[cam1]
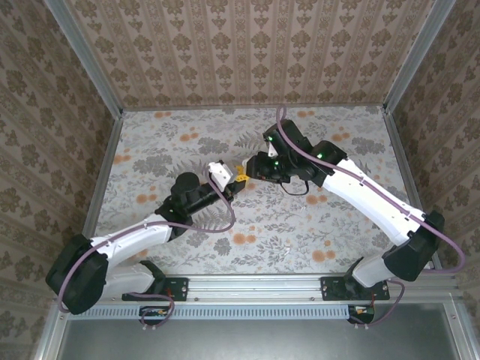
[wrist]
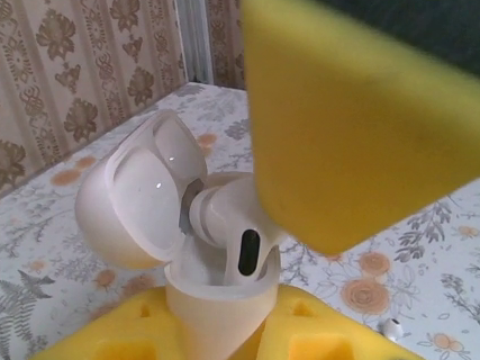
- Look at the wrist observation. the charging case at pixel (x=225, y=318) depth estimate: 7 cm
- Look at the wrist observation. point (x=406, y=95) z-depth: 4 cm
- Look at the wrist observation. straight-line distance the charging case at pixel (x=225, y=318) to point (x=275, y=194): 2 cm
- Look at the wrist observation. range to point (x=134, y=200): 8 cm
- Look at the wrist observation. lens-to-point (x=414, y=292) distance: 39 cm
